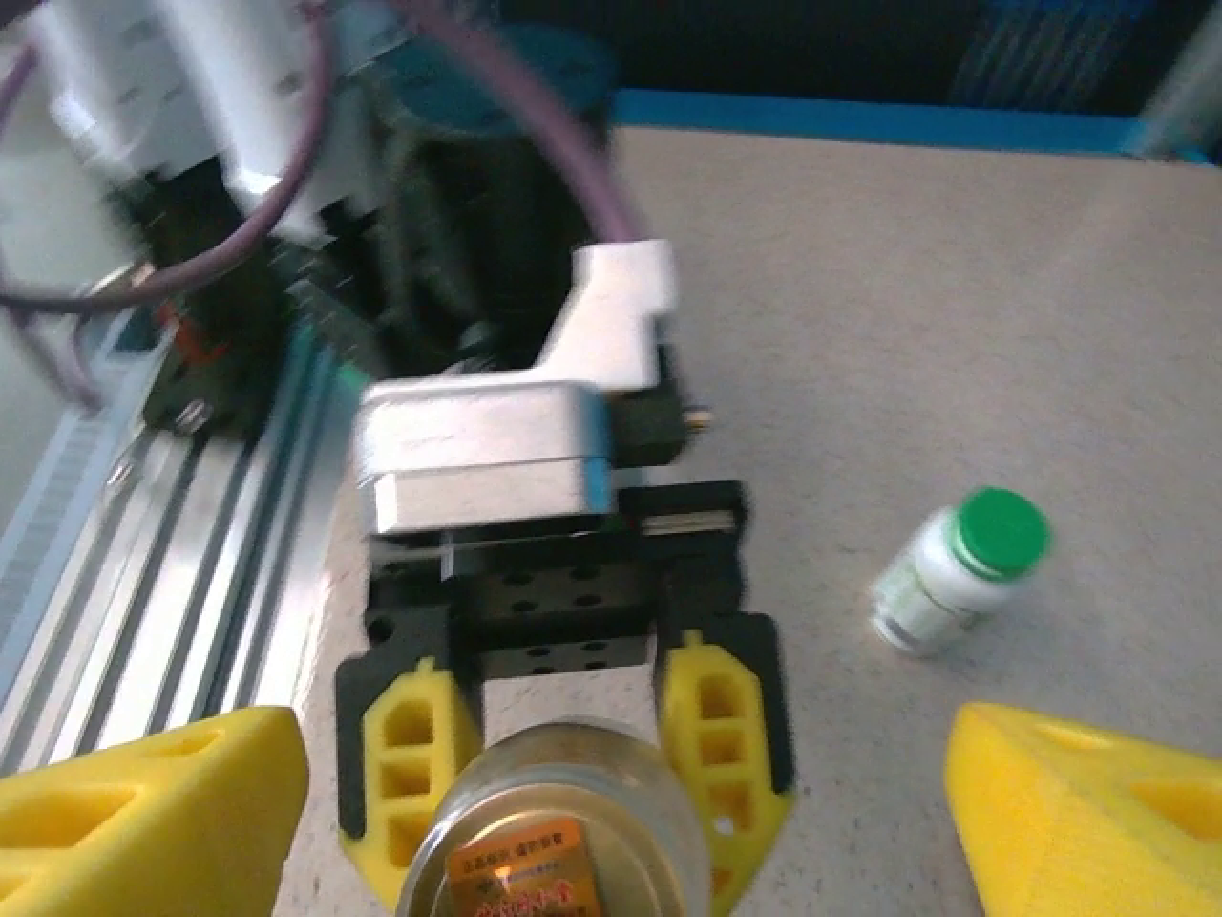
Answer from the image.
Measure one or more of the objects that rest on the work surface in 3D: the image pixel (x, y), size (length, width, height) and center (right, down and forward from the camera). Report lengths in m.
- white bottle: [969, 560], [0.046, 0.045, 0.107], [0.162, 0.063, 0.361] m

